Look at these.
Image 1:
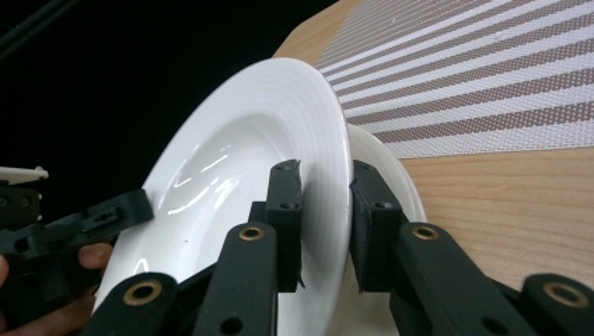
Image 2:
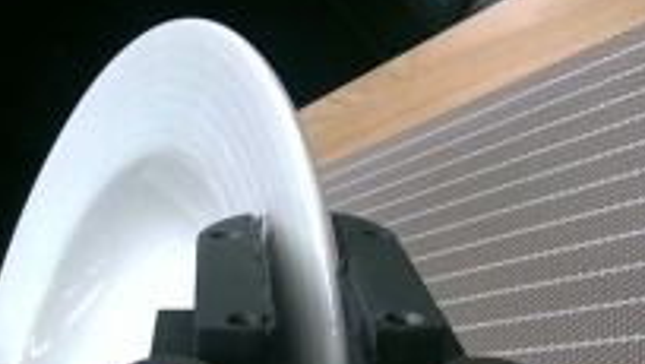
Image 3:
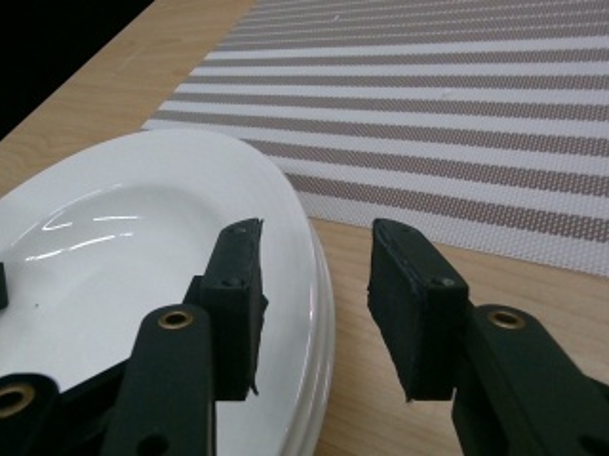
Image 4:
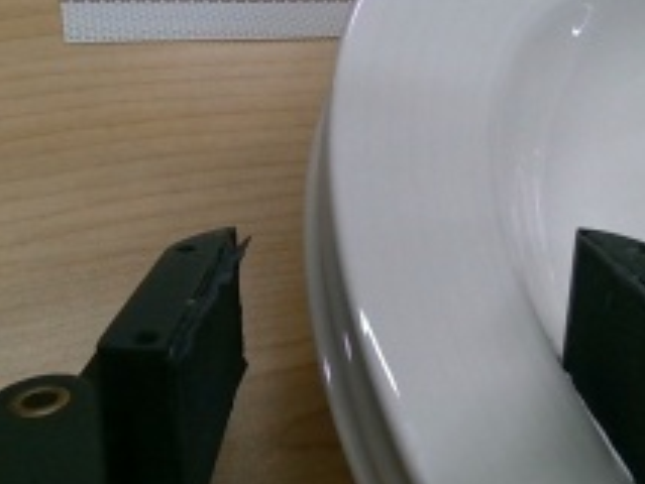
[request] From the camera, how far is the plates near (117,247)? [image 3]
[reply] Close to 20.6cm.
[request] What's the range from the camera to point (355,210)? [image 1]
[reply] Somewhere near 8.2cm.
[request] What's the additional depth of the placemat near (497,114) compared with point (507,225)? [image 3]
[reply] By about 3.9cm.
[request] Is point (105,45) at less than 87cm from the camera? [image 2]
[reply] No.
